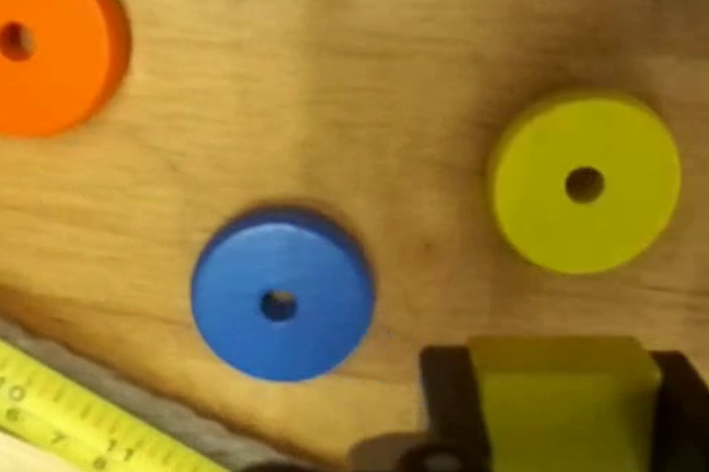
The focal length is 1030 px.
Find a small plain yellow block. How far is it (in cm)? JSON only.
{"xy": [582, 183], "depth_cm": 20.6}
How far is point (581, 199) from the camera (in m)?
0.203
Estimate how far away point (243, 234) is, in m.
0.208
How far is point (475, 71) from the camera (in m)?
0.203
